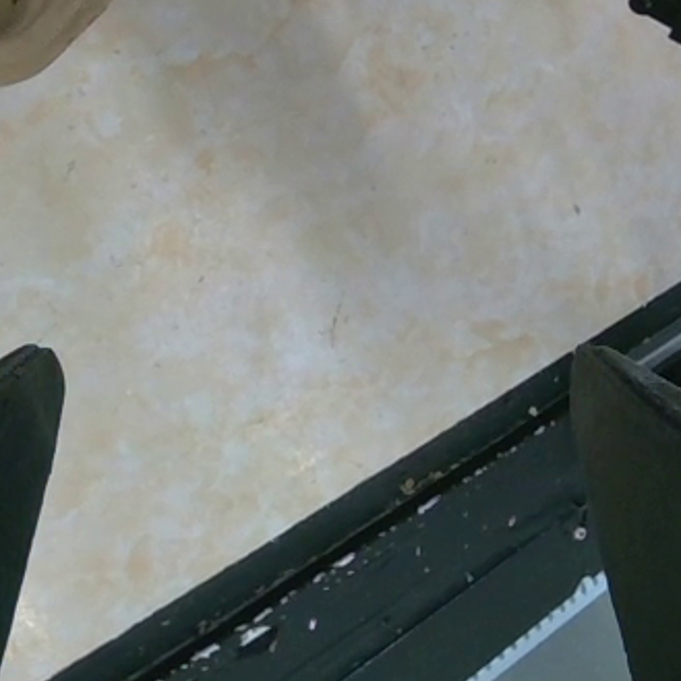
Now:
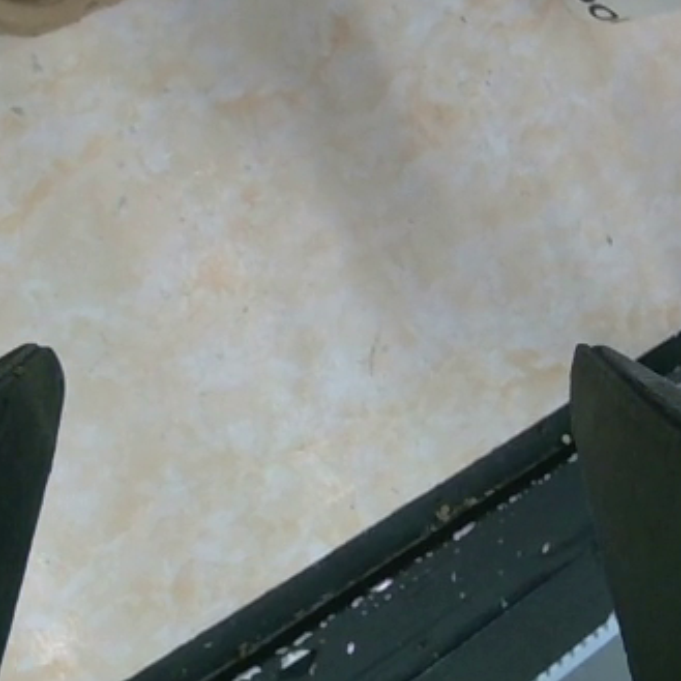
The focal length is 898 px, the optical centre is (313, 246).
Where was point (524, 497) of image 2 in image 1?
[490, 470]
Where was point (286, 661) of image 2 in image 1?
[246, 638]
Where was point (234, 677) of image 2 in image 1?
[192, 655]
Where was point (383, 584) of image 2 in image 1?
[346, 559]
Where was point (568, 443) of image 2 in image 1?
[535, 418]
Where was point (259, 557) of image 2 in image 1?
[217, 533]
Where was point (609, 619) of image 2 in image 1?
[578, 596]
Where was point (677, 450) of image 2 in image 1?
on the gripper
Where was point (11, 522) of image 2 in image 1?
on the gripper
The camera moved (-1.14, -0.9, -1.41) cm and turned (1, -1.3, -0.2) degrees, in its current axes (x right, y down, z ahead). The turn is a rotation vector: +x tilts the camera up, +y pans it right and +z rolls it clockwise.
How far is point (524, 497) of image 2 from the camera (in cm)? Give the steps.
In image 1: (490, 470)
Lens distortion: small
With the camera's turn undone = (490, 470) rotated by (-1, 1.3, 0.2) degrees = (511, 488)
Disparity in x = 511 - 524 = -13 px
Pixels from centre = 511 - 313 = 198 px
Depth = (focal length · move right - pixels from centre · move ahead) / disparity = (898 · (-1.14) - 198 · (-1.41)) / (-13) = (-1023.72 - (-279.18)) / (-13) = -744.54 / (-13) = 57.3 cm
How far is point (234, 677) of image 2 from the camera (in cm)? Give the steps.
In image 1: (192, 655)
Lens distortion: small
With the camera's turn undone = (192, 655) rotated by (-1, 1.3, 0.2) degrees = (210, 672)
Disparity in x = 210 - 234 = -24 px
Pixels from centre = 210 - 313 = -103 px
Depth = (focal length · move right - pixels from centre · move ahead) / disparity = (898 · (-1.14) - (-103) · (-1.41)) / (-24) = (-1023.72 - 145.23) / (-24) = -1168.95 / (-24) = 48.7 cm
